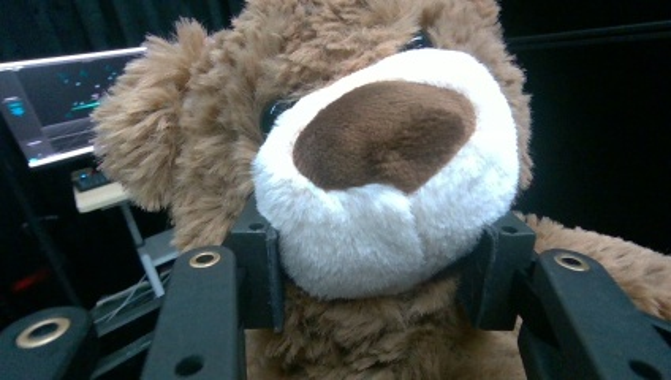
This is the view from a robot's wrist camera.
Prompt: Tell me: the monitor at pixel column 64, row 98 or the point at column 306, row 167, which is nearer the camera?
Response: the point at column 306, row 167

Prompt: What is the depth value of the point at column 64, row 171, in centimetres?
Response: 154.9cm

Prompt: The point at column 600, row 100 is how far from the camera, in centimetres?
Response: 103.4cm

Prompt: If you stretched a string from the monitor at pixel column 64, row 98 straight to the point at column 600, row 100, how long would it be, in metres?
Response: 1.814m

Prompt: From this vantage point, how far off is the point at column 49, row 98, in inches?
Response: 48.1in

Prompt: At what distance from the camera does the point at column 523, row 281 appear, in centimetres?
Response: 7.6cm

